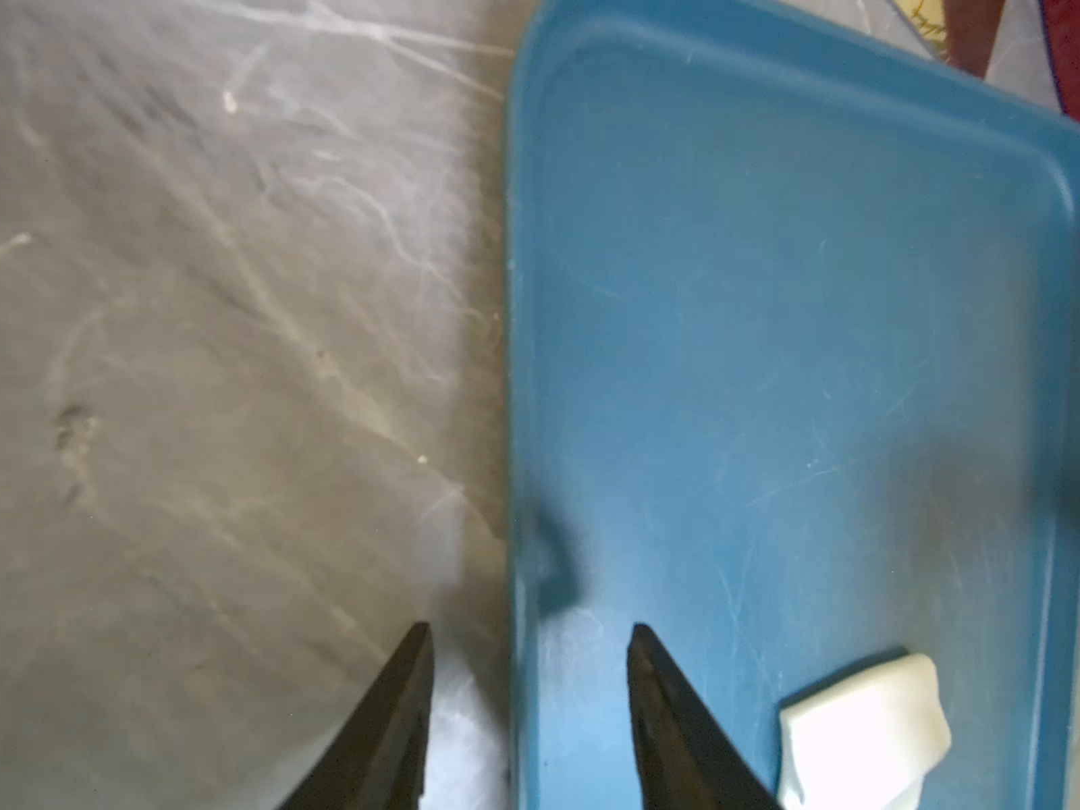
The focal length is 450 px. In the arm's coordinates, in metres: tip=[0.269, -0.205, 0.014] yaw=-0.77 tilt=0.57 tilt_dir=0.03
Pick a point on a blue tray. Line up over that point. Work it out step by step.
Blue tray: pixel (809, 231)
Going straight down, the gripper lands at: (509, 628)
Error right in the picture ~ 0.095 m
Error up in the picture ~ 0.091 m
Picture right, in the arm's axes = (cos(yaw), sin(yaw)) = (cos(-0.77), sin(-0.77)) = (0.718, -0.696)
Picture up, in the arm's axes = (-sin(yaw), cos(yaw)) = (0.696, 0.718)
Move = error right * picture right + error up * picture up = 0.095 * (0.718, -0.696) + 0.091 * (0.696, 0.718) = (0.132, -0.001) m
Goal = tip + move = (0.269, -0.205) + (0.132, -0.001) = (0.401, -0.206) m
Length of the move = sqrt(0.132**2 + (-0.001)**2) = 0.132 m
Already lined up (within 0.02 m)? 0.132 >= 0.02, so no
